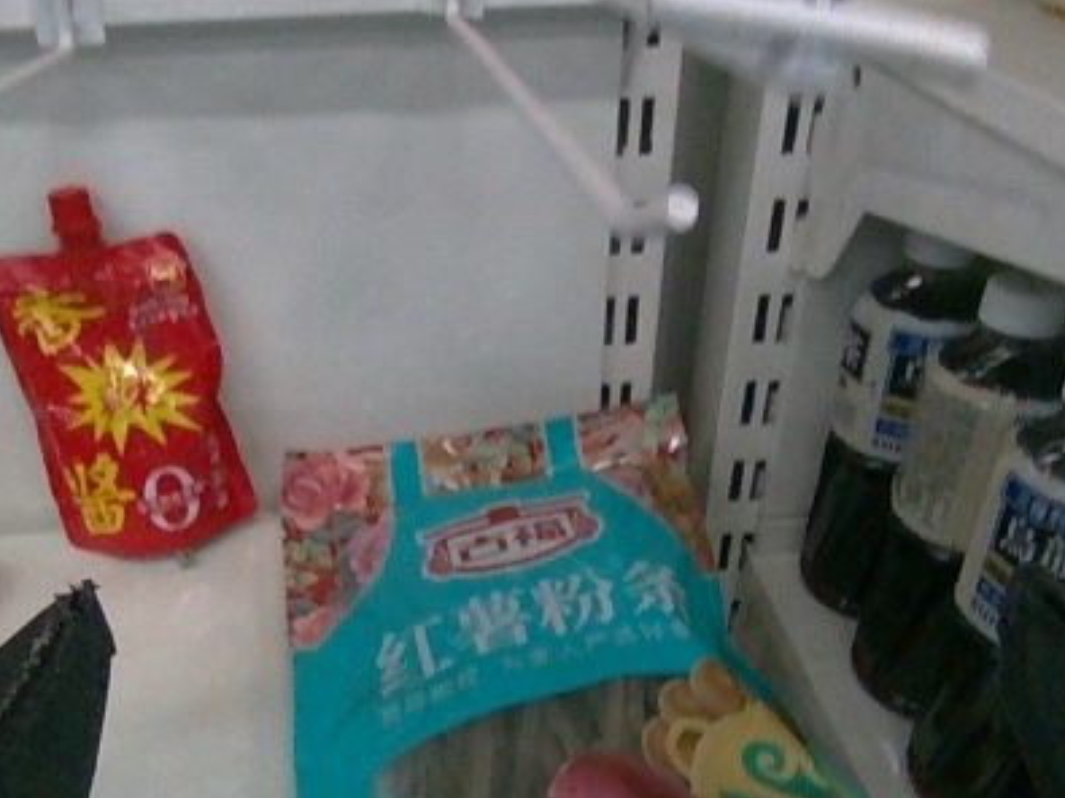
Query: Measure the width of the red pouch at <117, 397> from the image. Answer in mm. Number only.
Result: 90
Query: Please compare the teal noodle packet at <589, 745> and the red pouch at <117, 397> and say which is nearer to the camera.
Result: teal noodle packet
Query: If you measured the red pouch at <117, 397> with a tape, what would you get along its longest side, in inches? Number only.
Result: 6.9
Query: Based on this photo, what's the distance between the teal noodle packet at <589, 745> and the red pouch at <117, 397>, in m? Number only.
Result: 0.264
